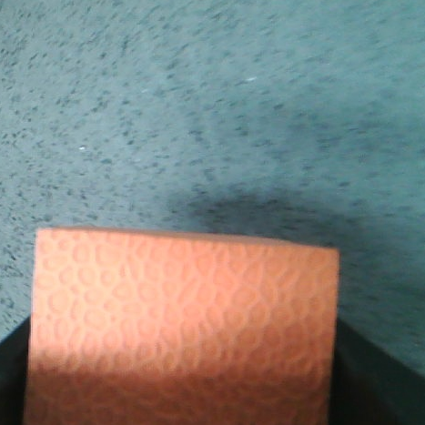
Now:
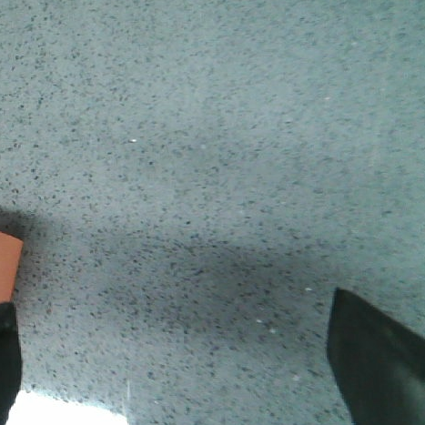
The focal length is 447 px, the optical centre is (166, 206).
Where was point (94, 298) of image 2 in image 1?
hidden
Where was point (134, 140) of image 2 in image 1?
[255, 78]
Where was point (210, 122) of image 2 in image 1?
[364, 37]
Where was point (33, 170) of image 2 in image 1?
[127, 133]
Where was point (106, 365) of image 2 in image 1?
hidden
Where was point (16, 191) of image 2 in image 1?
[109, 162]
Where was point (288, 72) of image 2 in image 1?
out of view
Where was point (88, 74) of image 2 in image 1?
out of view
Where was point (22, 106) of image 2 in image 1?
[106, 54]
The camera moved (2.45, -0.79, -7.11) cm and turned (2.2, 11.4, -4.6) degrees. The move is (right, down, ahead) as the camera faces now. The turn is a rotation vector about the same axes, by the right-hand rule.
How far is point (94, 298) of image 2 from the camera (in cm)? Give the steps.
Match in image 1: hidden, so can't triangulate
Estimated depth ~ 27.0 cm
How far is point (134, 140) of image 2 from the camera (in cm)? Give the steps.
Match in image 1: (255, 78)
Lens distortion: small
With the camera's turn undone = (255, 78) rotated by (-2.2, -11.4, 4.6) degrees = (174, 103)
Parallax in x = 174 - 134 = 40 px
Pixels from centre = 174 - 166 = 8 px
Depth = (focal length * move right - pixels from centre * move ahead) / parallax = (447 * 2.45 - 8 * (-7.11)) / 40 = (1095.15 - (-56.88)) / 40 = 1152.03 / 40 = 28.8 cm
